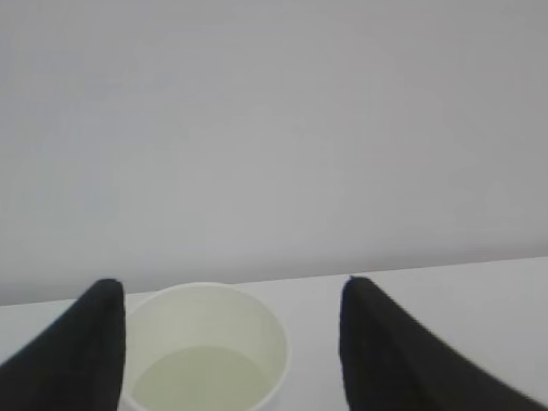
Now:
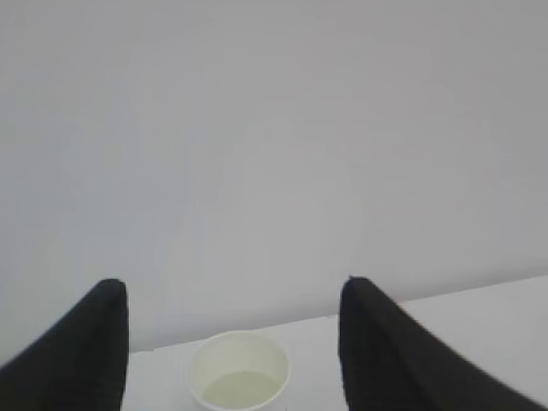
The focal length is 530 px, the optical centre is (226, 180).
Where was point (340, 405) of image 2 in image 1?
[289, 394]
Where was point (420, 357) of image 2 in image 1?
on the gripper
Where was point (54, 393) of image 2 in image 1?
on the gripper
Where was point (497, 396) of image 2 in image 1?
on the gripper
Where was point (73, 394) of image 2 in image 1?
on the gripper
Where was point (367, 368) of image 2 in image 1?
on the gripper
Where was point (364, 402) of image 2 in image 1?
on the gripper
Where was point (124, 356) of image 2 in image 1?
on the gripper
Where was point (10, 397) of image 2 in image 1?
on the gripper
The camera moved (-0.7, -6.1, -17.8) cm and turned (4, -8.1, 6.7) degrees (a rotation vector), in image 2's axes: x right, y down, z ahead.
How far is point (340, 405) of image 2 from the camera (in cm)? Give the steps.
In image 1: (289, 394)
Lens distortion: small
Without the rotation = (289, 394) rotated by (-4, 8.1, -6.7) degrees = (399, 432)
Parallax in x = 399 - 340 = 59 px
Pixels from centre = 399 - 226 = 173 px
Depth = (focal length * move right - pixels from centre * move ahead) / parallax = (530 * (-0.7) - 173 * (-17.8)) / 59 = (-371 - (-3079.4)) / 59 = 2708.4 / 59 = 45.9 cm
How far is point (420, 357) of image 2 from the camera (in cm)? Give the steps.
In image 1: it moves with the camera, so can't triangulate
Depth by eye: about 8.4 cm
